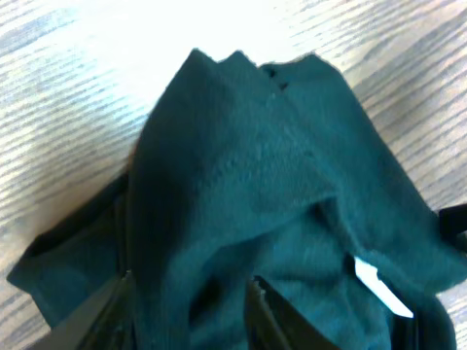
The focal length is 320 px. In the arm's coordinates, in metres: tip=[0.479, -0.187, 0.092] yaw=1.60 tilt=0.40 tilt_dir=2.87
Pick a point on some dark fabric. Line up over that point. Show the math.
Dark fabric: pixel (321, 213)
Spot straight below the gripper: (170, 219)
Offset right in the picture ≈ 0.091 m
Offset up in the picture ≈ 0.004 m
Picture right, in the arm's axes = (cos(yaw), sin(yaw)) = (cos(1.60), sin(1.60)) = (-0.029, 1.000)
Picture up, in the arm's axes = (-sin(yaw), cos(yaw)) = (-1.000, -0.029)
Move = offset right * picture right + offset up * picture up = 0.091 * (-0.029, 1.000) + 0.004 * (-1.000, -0.029) = (-0.007, 0.091) m
New position = tip + move = (0.479, -0.187) + (-0.007, 0.091) = (0.472, -0.096) m
Length of the move = sqrt((-0.007)^2 + 0.091^2) = 0.091 m
Lined up already (within 0.02 m)? 0.091 >= 0.02, so no
